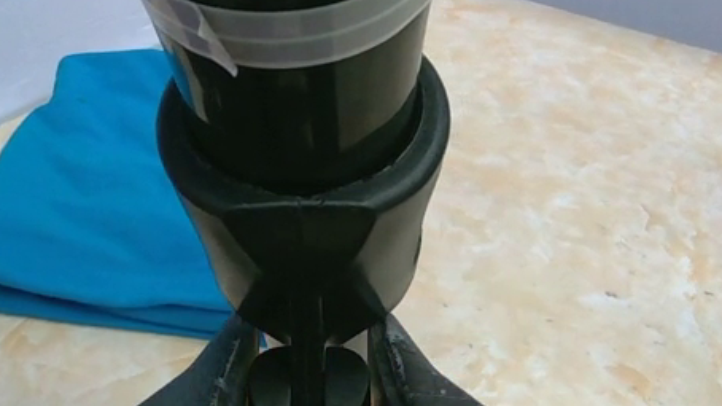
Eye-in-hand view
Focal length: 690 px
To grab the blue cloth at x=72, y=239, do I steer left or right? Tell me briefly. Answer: Should be left.
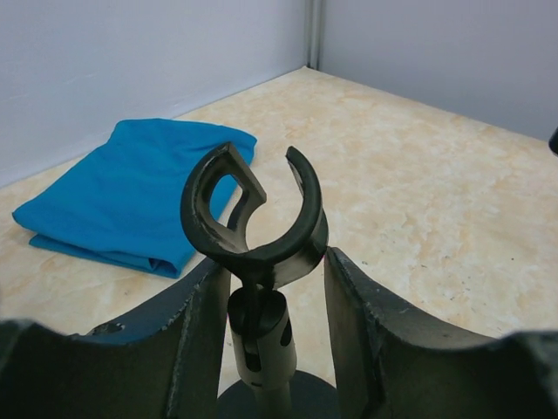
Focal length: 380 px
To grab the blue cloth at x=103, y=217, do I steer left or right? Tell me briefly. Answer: Should be left.
